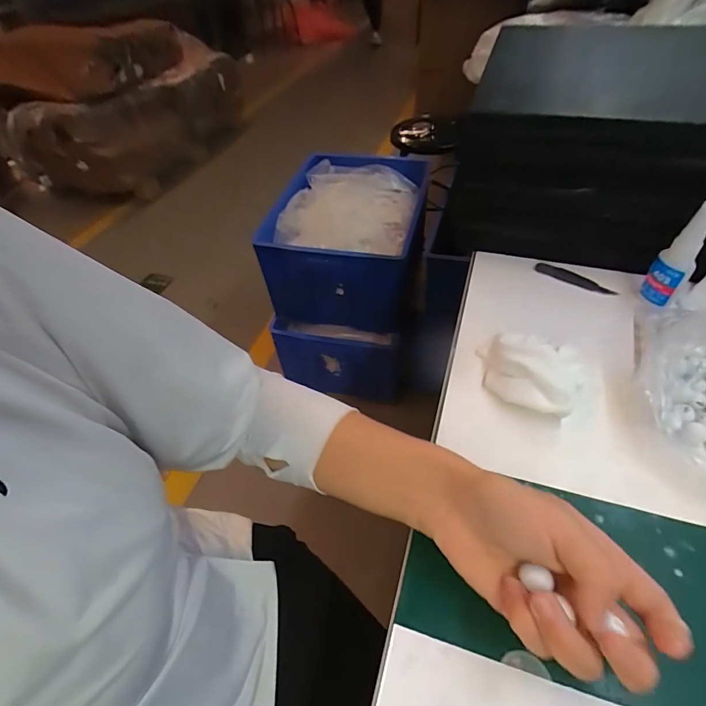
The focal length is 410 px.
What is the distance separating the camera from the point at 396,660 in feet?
0.786

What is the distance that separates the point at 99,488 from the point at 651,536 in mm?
342

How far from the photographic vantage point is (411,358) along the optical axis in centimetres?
114.5

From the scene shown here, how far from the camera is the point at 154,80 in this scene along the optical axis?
2.070 meters

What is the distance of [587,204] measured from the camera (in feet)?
1.362

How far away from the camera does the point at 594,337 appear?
1.338ft

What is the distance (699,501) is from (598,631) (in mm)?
164

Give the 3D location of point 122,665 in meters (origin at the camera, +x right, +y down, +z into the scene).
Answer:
(-0.110, 0.149, 0.194)

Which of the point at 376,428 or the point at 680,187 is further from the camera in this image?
the point at 680,187

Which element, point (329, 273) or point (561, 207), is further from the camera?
point (329, 273)

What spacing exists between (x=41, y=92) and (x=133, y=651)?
2.600 metres

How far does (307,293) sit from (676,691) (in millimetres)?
1016

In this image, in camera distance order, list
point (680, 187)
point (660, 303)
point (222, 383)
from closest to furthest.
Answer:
1. point (222, 383)
2. point (680, 187)
3. point (660, 303)

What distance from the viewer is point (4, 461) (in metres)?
0.162

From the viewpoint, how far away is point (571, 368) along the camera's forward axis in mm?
342

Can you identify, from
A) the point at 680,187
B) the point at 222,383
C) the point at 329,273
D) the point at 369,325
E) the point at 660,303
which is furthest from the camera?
the point at 369,325

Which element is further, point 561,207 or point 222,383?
point 561,207

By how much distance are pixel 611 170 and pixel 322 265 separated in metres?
0.719

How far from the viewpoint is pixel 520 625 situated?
0.691 ft

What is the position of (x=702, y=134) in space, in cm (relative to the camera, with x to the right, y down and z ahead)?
(30.1, -18.8, 35.2)

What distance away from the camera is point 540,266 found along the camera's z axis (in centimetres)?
47.6

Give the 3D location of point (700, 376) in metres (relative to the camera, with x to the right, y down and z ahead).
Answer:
(0.290, 0.020, 0.341)

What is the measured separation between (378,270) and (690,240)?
686 mm
